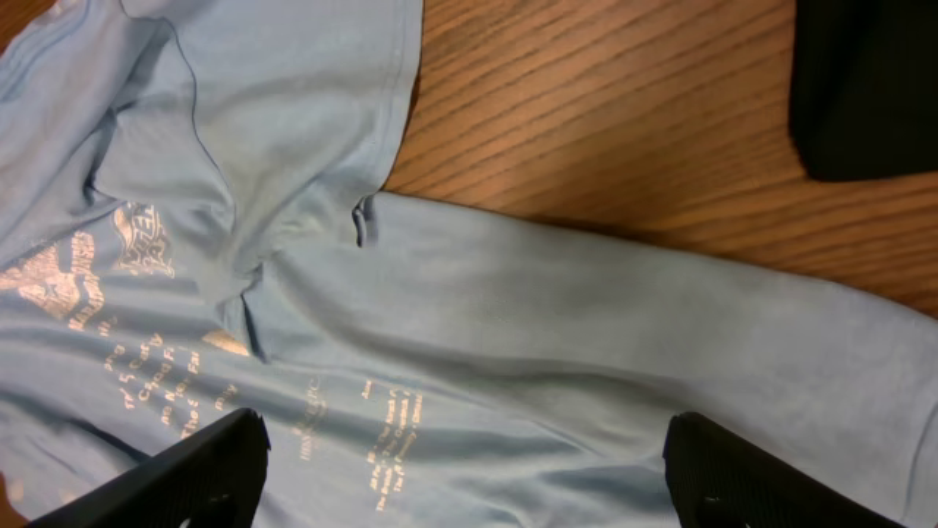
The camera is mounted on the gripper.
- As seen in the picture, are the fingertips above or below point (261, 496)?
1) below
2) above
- 2)
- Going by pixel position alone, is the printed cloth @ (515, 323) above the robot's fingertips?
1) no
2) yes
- 2)
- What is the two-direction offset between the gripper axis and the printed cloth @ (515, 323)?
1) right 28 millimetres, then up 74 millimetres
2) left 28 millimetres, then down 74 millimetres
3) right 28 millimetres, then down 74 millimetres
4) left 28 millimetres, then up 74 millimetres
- 3)
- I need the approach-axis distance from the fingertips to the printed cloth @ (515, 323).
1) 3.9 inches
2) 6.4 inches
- 2)
